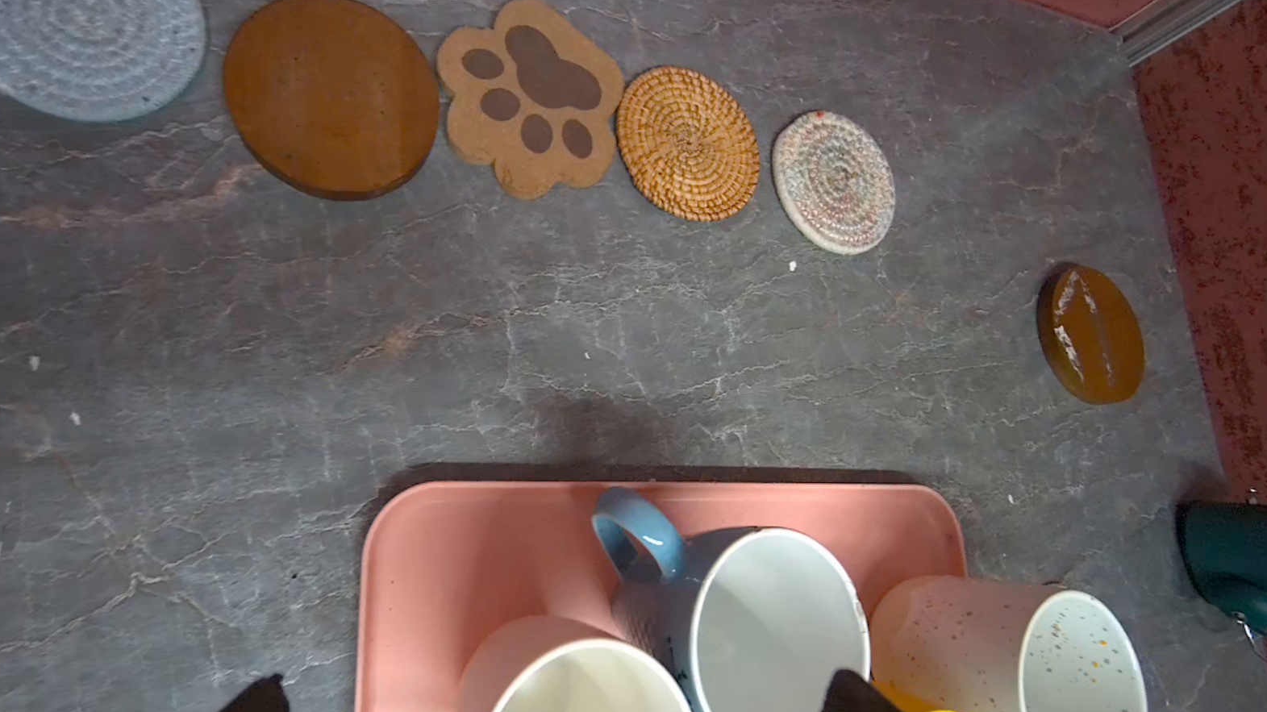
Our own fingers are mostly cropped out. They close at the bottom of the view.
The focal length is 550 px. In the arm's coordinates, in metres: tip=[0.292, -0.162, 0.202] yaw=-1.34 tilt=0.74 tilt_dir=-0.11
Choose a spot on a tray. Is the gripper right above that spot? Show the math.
Tray: at (448, 568)
Where the gripper would land: (438, 592)
Offset right in the picture ≈ 0.004 m
Offset up in the picture ≈ 0.010 m
Picture right, in the arm's axes = (cos(yaw), sin(yaw)) = (cos(-1.34), sin(-1.34)) = (0.229, -0.973)
Picture up, in the arm's axes = (-sin(yaw), cos(yaw)) = (0.973, 0.229)
Move = offset right × picture right + offset up × picture up = 0.004 × (0.229, -0.973) + 0.010 × (0.973, 0.229) = (0.011, -0.002) m
New position = tip + move = (0.292, -0.162) + (0.011, -0.002) = (0.303, -0.164) m
Length of the move = √(0.011² + (-0.002)²) = 0.011 m
Lined up (within 0.02 m)? 0.011 < 0.02, so yes
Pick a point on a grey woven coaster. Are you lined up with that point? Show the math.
Grey woven coaster: at (71, 16)
Where the gripper would land: (438, 592)
Offset right in the picture ≈ -0.188 m
Offset up in the picture ≈ 0.259 m
Picture right, in the arm's axes = (cos(yaw), sin(yaw)) = (cos(-1.34), sin(-1.34)) = (0.229, -0.973)
Picture up, in the arm's axes = (-sin(yaw), cos(yaw)) = (0.973, 0.229)
Move = offset right × picture right + offset up × picture up = -0.188 × (0.229, -0.973) + 0.259 × (0.973, 0.229) = (0.209, 0.242) m
New position = tip + move = (0.292, -0.162) + (0.209, 0.242) = (0.501, 0.080) m
Length of the move = √(0.209² + 0.242²) = 0.320 m
Lined up (within 0.02 m)? 0.320 ≥ 0.02, so no
